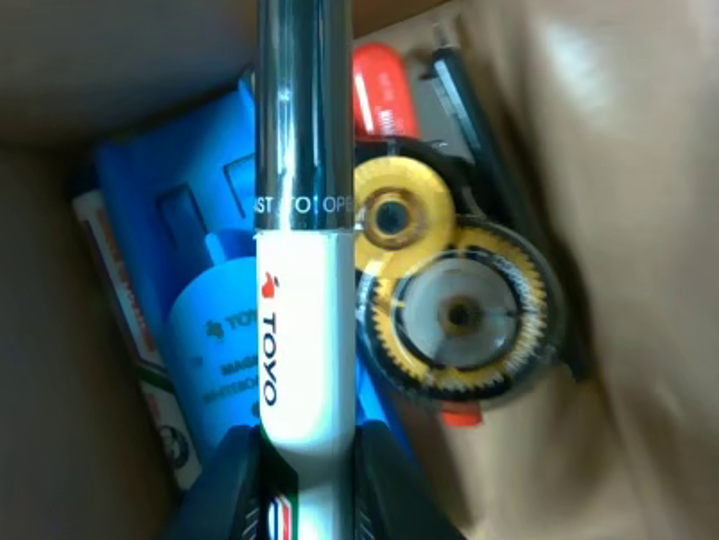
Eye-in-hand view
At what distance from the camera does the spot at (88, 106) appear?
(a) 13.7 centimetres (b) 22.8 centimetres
(a)
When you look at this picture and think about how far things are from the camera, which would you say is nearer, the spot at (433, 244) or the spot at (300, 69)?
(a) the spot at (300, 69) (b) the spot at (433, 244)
(a)
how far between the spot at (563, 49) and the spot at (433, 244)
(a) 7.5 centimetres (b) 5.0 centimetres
(b)
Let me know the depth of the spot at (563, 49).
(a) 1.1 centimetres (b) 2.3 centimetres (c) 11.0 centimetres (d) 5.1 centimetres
(c)
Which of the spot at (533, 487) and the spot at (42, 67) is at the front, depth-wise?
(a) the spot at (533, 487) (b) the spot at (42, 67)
(b)
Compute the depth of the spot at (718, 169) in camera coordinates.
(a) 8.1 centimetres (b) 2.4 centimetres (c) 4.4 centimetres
(a)
